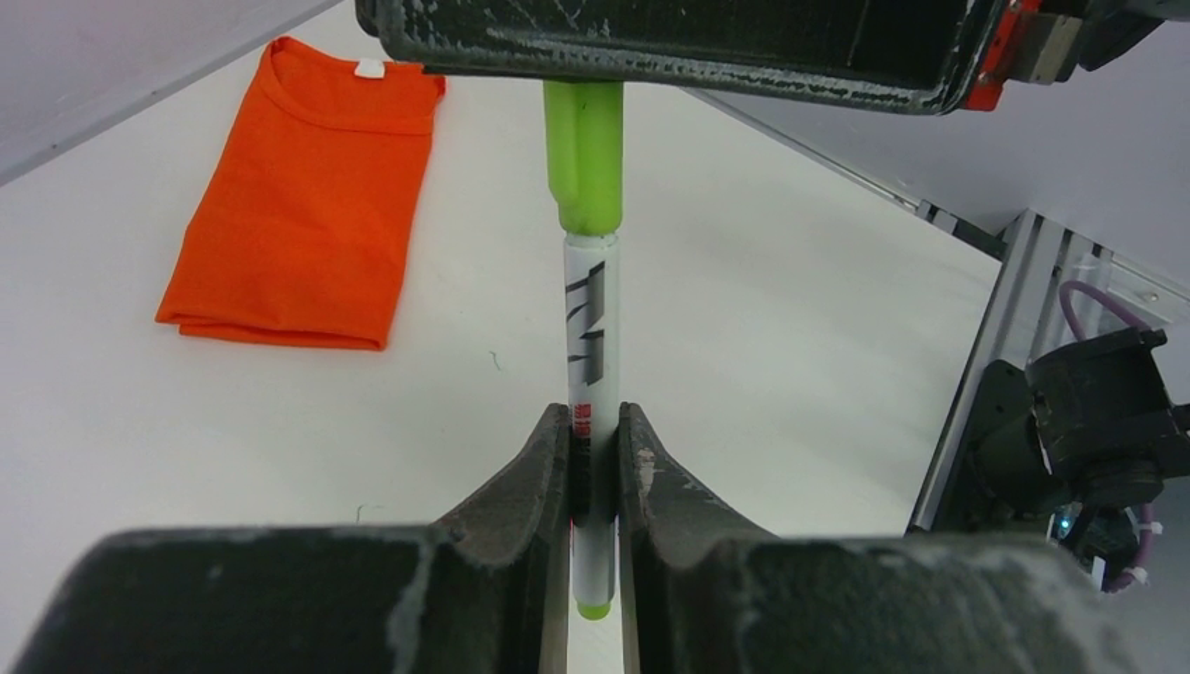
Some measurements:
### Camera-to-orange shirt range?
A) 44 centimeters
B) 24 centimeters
A

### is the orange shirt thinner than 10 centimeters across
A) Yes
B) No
B

